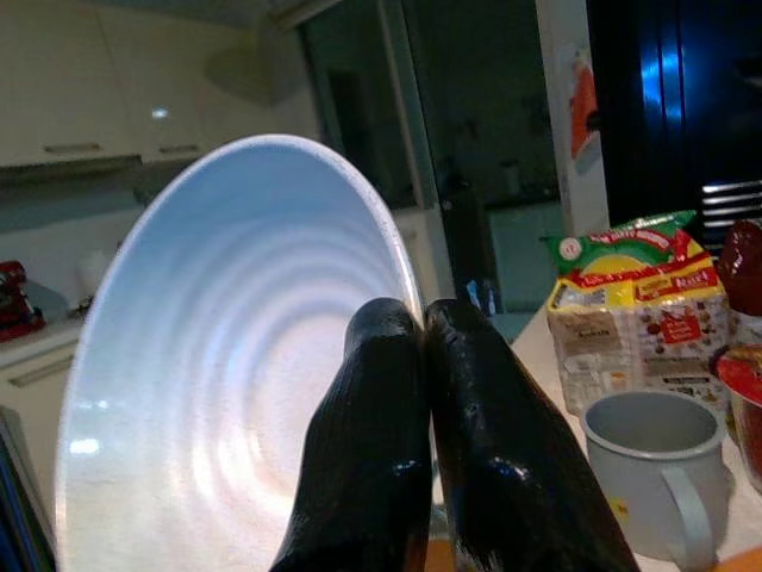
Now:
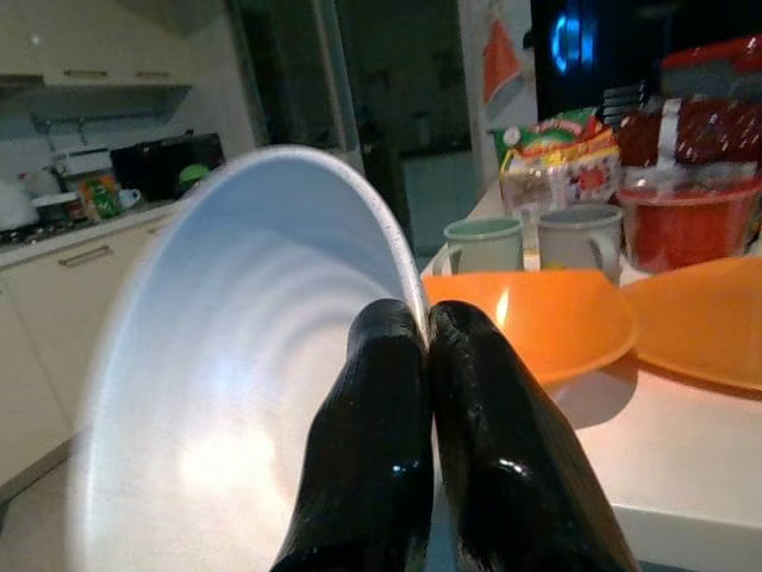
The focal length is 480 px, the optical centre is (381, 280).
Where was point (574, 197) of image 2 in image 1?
[655, 351]
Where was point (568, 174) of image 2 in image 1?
[644, 320]
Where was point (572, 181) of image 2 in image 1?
[650, 331]
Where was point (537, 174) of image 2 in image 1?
[598, 316]
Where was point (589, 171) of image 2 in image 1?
[677, 318]
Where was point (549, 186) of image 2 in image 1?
[616, 334]
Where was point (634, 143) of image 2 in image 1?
[747, 281]
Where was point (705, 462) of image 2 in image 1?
out of view
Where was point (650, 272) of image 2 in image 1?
out of view
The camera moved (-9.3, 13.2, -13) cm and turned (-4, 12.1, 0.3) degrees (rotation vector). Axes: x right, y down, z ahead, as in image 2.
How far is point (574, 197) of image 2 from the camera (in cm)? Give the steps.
Match in image 1: (655, 351)
Lens distortion: small
Corrected for the turn = (655, 351) rotated by (4, -12.1, -0.3) degrees = (532, 311)
Parallax in y = 311 - 197 = 114 px
Pixels from centre = 311 - 280 = 31 px
Depth = (focal length · move down - pixels from centre · move ahead) / parallax = (480 · 13.2 - 31 · (-13)) / 114 = (6336 - (-403)) / 114 = 6739 / 114 = 59.1 cm
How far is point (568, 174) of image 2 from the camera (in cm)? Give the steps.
Match in image 1: (644, 320)
Lens distortion: small
Corrected for the turn = (644, 320) rotated by (4, -12.1, -0.3) degrees = (524, 283)
Parallax in y = 283 - 174 = 109 px
Pixels from centre = 283 - 280 = 3 px
Depth = (focal length · move down - pixels from centre · move ahead) / parallax = (480 · 13.2 - 3 · (-13)) / 109 = (6336 - (-39)) / 109 = 6375 / 109 = 58.5 cm
